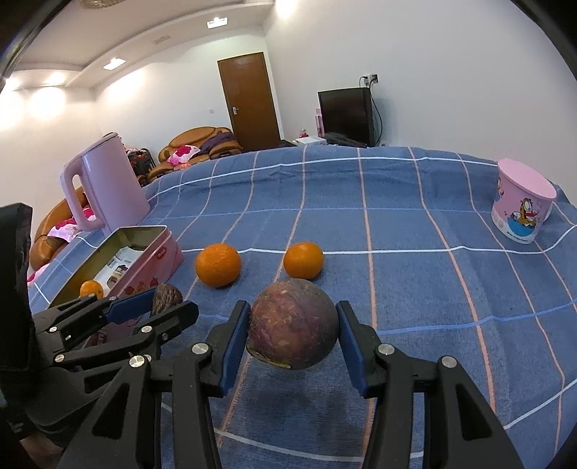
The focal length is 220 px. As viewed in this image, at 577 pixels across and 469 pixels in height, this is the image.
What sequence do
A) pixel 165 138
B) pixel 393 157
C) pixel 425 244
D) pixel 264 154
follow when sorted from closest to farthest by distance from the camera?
pixel 425 244 < pixel 393 157 < pixel 264 154 < pixel 165 138

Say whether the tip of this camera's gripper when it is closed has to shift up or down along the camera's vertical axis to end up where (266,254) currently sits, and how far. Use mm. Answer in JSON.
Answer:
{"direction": "up", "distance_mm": 30}

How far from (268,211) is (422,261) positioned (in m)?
0.21

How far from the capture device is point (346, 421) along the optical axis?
0.10m

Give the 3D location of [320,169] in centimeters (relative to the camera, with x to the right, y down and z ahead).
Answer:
(4.5, -12.1, 32.4)

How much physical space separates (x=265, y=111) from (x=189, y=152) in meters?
1.77

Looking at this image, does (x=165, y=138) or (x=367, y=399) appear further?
(x=165, y=138)

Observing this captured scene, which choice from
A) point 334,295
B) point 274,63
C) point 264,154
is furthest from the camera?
point 274,63

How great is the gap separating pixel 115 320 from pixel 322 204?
0.28 meters

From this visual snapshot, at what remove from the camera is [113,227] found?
0.37 meters

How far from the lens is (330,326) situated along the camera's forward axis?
9.8cm

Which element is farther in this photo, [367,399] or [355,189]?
[355,189]

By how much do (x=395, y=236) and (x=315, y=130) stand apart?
2708 mm

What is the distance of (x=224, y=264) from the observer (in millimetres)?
198

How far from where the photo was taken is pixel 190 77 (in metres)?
2.82

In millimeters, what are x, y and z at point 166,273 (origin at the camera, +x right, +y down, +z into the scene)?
(-146, 29, 231)

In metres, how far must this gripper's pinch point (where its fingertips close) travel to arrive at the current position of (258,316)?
0.03

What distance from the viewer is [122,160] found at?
345mm

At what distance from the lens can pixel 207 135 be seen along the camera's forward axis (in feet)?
10.52

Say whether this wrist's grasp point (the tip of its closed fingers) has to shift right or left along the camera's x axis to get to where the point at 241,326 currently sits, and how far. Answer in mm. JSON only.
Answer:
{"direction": "left", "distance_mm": 23}

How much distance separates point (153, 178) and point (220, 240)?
347.7cm

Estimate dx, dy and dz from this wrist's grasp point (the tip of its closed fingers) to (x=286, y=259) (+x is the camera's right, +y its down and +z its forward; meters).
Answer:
(-0.005, -0.027, 0.068)

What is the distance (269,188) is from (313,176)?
0.237 ft

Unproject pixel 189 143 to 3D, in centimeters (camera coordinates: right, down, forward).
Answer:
(-169.3, -175.4, 313.0)

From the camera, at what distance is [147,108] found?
9.292ft

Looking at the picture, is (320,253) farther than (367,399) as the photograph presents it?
Yes

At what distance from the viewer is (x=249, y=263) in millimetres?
232
